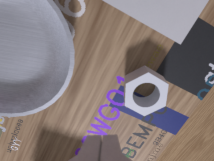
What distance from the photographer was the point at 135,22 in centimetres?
13.5

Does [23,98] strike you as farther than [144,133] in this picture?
No

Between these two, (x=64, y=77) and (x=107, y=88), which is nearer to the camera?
(x=64, y=77)

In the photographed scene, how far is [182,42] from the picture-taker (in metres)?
0.14

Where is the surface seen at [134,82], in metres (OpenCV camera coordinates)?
(0.021, 0.001, 0.135)

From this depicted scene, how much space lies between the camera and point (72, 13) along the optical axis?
135 millimetres

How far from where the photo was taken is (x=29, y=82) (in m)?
0.15

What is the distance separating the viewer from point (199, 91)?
15.4 centimetres

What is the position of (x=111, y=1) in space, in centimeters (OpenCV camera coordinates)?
(0.3, -5.6, 13.1)

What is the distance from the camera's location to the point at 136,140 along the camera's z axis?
6.91 inches

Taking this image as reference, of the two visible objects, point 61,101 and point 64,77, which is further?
point 61,101

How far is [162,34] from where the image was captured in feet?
0.45

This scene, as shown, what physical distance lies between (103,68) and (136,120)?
0.06 meters

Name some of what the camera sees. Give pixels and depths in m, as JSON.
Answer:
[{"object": "bowl", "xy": [22, 56], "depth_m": 0.144}, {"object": "nut", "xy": [150, 100], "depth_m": 0.149}]

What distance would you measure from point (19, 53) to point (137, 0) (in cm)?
9.5

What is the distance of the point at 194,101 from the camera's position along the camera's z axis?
15.8 centimetres

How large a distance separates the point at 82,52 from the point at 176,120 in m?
0.10

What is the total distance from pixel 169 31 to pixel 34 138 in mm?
151
